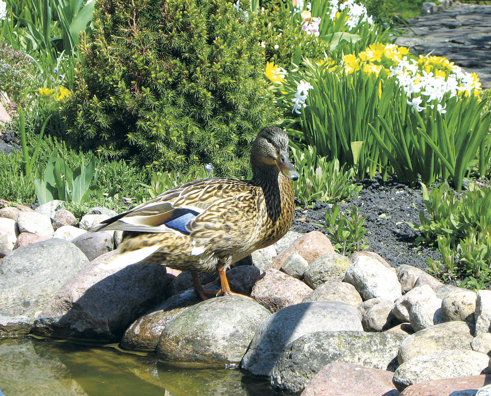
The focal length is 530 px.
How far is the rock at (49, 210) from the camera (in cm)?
441.4
